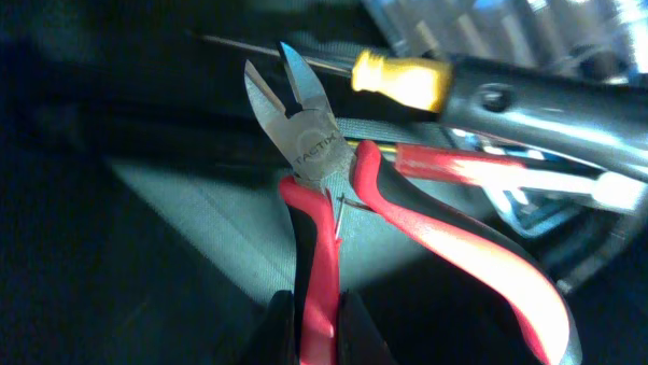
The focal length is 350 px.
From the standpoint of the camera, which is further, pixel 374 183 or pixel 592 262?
pixel 592 262

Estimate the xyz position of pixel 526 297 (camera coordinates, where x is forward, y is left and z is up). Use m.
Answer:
(0.084, -0.049, -0.028)

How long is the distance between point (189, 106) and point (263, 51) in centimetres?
3.0

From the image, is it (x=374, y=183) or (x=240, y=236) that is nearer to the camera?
(x=374, y=183)

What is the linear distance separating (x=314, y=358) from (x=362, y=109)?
0.247 feet

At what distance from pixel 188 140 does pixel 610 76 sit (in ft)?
0.445

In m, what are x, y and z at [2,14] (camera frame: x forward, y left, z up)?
(0.102, 0.094, 0.049)

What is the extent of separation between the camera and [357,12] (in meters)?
0.103

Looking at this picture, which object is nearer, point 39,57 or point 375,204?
point 375,204

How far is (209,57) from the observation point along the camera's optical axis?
0.108 meters

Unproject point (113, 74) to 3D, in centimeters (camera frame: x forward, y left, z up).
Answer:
(10.9, 6.6, 3.4)

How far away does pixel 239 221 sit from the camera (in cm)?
13.2

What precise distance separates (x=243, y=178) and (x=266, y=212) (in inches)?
0.62

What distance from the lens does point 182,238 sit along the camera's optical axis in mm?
134

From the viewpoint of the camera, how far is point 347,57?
0.106 m

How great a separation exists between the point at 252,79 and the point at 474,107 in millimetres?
53

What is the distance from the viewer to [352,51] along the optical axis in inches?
4.23

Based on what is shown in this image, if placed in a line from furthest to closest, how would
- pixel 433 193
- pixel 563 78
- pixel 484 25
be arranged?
1. pixel 433 193
2. pixel 484 25
3. pixel 563 78

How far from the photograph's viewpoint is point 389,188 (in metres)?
0.083

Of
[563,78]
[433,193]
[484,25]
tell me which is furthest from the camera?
[433,193]

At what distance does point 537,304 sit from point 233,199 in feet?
0.324

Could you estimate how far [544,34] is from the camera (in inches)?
4.05

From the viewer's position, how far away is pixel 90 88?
110 millimetres
